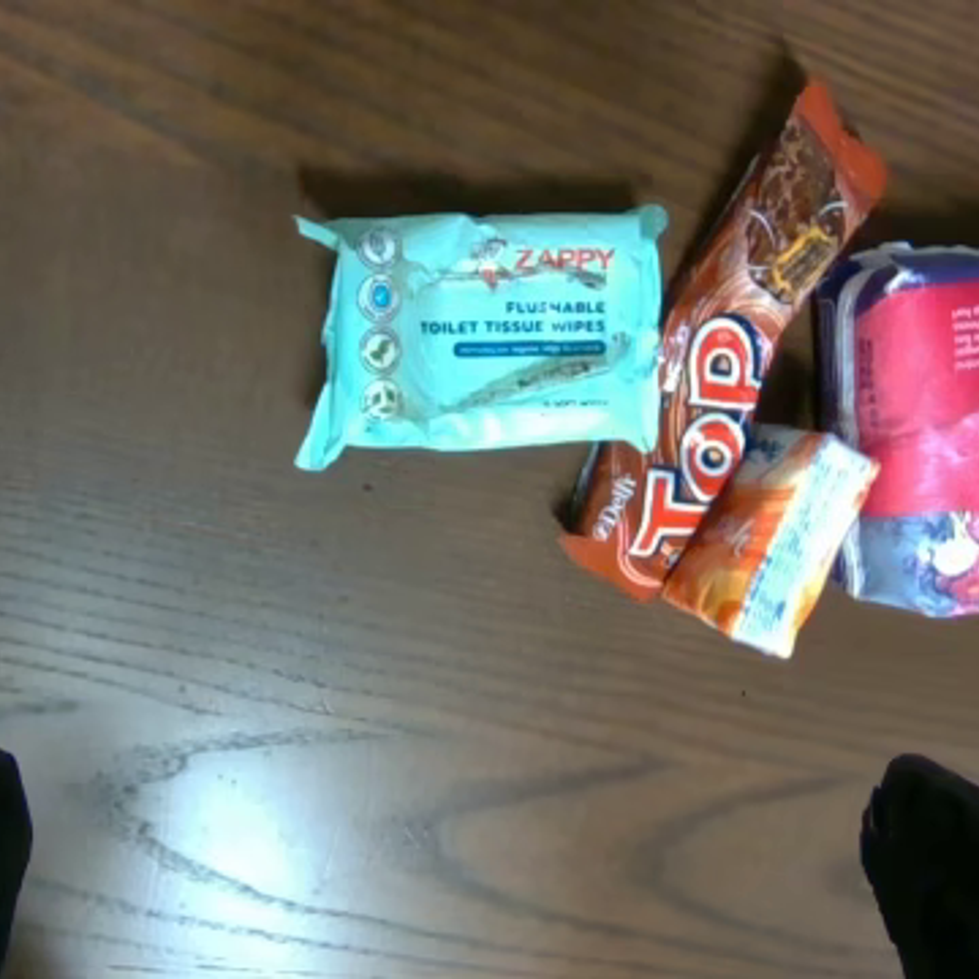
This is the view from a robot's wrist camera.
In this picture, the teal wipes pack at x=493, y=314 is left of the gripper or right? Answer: Right, as far as I can tell.
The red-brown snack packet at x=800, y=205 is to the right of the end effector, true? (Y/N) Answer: Y
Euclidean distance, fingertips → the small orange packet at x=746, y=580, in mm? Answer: Approximately 218 millimeters.
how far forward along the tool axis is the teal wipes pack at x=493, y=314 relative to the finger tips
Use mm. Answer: Roughly 201 millimeters.
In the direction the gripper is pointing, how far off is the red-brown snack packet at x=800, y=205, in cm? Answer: The red-brown snack packet at x=800, y=205: 23.3 centimeters.
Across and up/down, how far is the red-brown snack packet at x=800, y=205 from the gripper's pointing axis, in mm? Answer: Move the gripper 119 millimeters to the right and 29 millimeters up.
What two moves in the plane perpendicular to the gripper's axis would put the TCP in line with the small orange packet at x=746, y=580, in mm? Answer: The in-plane displacement from the gripper axis to the small orange packet at x=746, y=580 amounts to 100 millimeters to the right and 81 millimeters down.
